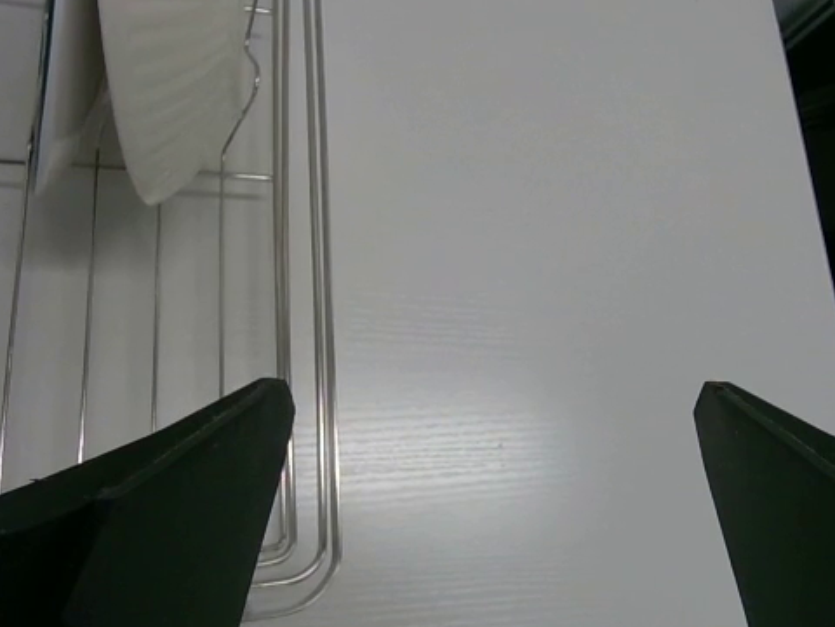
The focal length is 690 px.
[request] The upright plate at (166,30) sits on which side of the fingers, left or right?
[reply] left
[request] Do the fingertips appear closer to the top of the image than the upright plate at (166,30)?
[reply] no
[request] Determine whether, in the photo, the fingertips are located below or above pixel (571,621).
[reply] above
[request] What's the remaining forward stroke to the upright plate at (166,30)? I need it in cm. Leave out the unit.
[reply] 13.9
